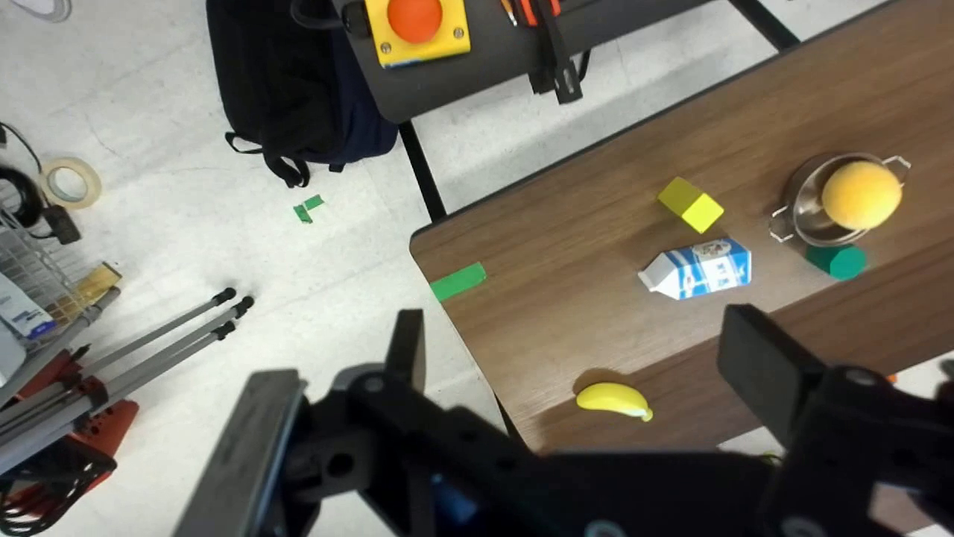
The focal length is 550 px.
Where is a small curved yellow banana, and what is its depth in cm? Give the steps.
Position in the image: (607, 396)
Endpoints: (580, 392), (648, 405)
Size in pixels = √((648 − 580)² + (405 − 392)²) = 69 px
Actual size ≈ 8.5 cm
Depth = focal length × actual size / size in pixels = 550 × 8.5 / 69 = 67.8 cm
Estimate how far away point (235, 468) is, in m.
0.090
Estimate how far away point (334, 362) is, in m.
1.506
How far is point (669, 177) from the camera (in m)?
0.554
